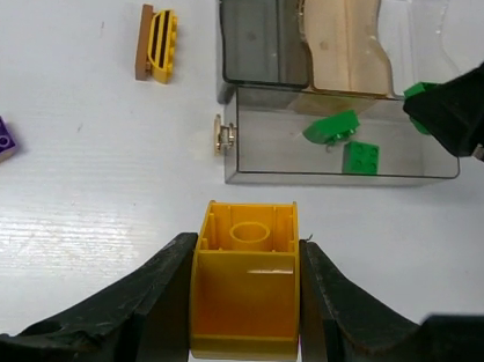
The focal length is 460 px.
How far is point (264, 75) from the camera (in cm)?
47.3
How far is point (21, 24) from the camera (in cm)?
42.1
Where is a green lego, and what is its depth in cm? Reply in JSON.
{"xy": [361, 155], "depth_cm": 46.5}
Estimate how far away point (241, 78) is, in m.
0.466
